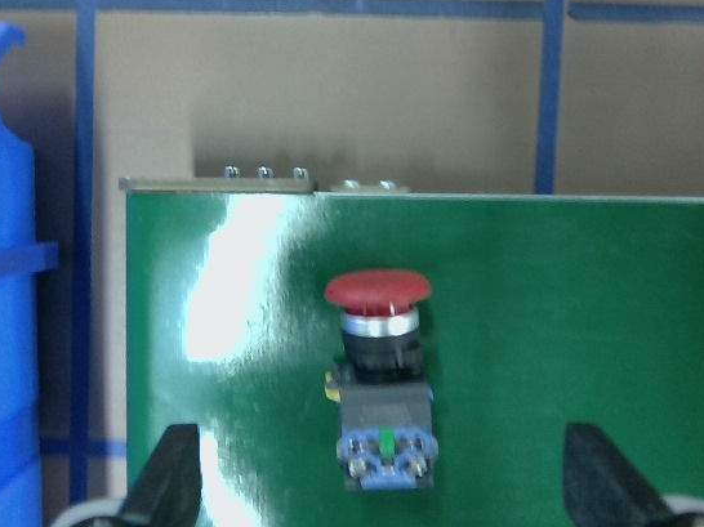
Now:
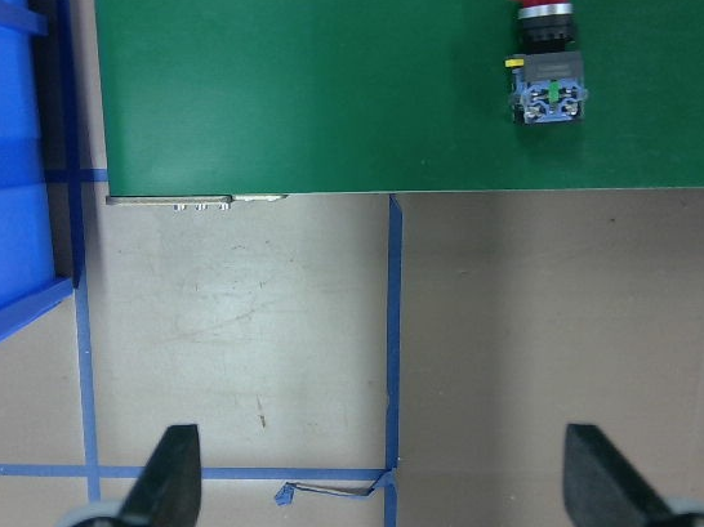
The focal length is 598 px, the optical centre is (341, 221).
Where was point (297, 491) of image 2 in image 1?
out of view
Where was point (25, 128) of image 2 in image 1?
[17, 399]
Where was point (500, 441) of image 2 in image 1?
out of view
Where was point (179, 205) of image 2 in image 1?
out of view
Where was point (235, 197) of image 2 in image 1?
out of view
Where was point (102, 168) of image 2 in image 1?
[118, 439]
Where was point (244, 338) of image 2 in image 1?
out of view
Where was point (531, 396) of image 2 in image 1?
out of view
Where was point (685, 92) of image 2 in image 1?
out of view
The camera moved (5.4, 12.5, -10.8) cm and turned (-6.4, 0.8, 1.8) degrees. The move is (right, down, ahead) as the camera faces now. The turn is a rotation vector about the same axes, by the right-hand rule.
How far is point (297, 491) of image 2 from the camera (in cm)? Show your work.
Match in image 1: out of view, so can't triangulate
Depth ≈ 48.1 cm
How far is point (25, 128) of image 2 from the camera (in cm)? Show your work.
Match in image 1: (17, 399)
Lens distortion: small
Corrected for the turn = (17, 399) rotated by (6.4, -0.8, -1.8) degrees = (20, 339)
Parallax in y = 339 − 128 = 211 px
Pixels from centre = 339 − 221 = 118 px
Depth = (focal length × move down − pixels from centre × move ahead) ÷ parallax = (598 × 12.5 − 118 × (-10.8)) ÷ 211 = (7475 − (-1274.4)) ÷ 211 = 8749.4 ÷ 211 = 41.5 cm
